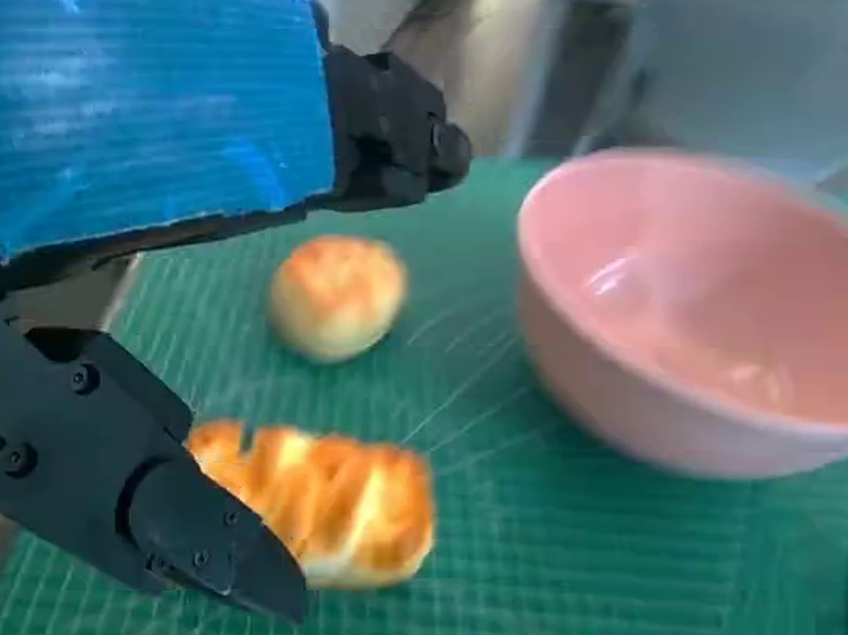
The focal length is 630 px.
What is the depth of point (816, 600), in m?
0.270
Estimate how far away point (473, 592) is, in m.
0.264
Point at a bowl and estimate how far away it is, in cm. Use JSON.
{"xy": [687, 281], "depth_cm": 36.9}
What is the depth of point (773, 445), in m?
0.222
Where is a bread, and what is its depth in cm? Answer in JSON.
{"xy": [339, 286], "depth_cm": 32.7}
